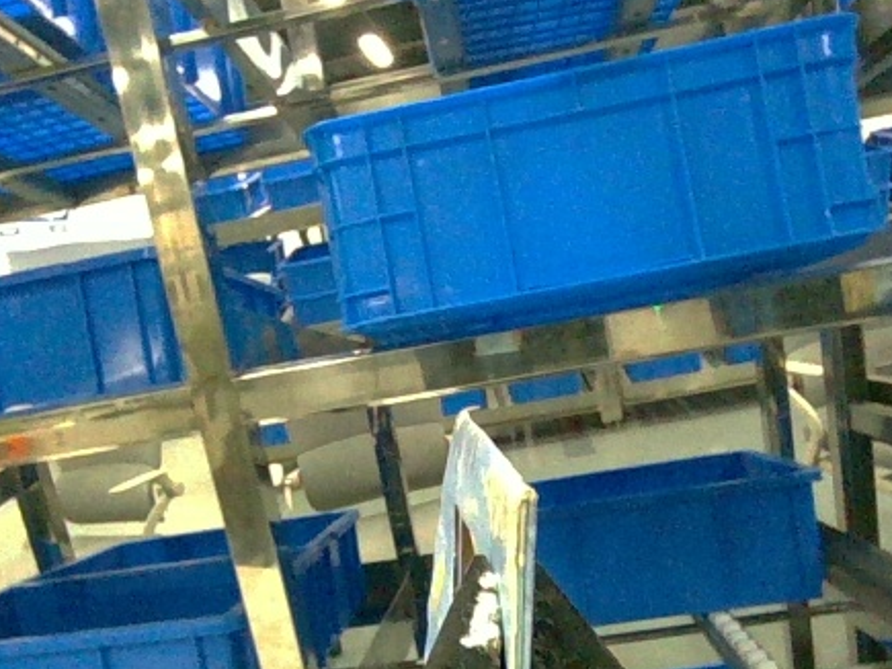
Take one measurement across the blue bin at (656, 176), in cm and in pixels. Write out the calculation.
Actual size ≈ 37.9 cm
Edges: (333, 245), (855, 135)
Size in the image = √((855 - 333)² + (245 - 135)²) = 533 px
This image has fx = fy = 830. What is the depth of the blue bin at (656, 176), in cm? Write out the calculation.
Depth = focal length · actual size / size in the image = 830 · 37.9 / 533 = 59.0 cm
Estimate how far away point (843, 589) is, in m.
1.07
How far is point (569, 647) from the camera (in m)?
0.08
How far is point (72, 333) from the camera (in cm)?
91.5
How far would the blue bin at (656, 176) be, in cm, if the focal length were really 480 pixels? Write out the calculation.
Depth = focal length · actual size / size in the image = 480 · 37.9 / 533 = 34.1 cm
